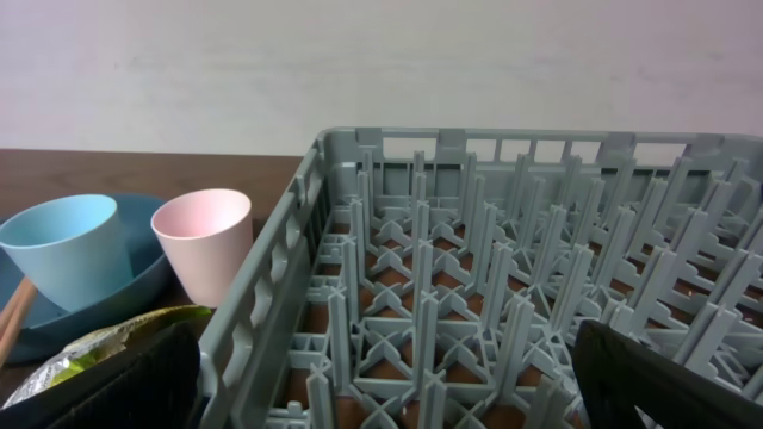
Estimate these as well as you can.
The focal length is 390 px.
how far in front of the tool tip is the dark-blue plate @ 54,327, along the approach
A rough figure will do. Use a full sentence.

In the pointing direction, the distance still to close between the jaws and the dark-blue plate @ 54,327 is 0.13 m.

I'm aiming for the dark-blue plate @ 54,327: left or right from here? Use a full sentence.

In this image, the dark-blue plate @ 54,327 sits on the gripper's left.

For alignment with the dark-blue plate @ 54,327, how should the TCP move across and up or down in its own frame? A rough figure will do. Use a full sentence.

In the tool frame, pointing the fingers straight at the dark-blue plate @ 54,327 calls for a shift of 0.22 m to the left and 0.11 m down.

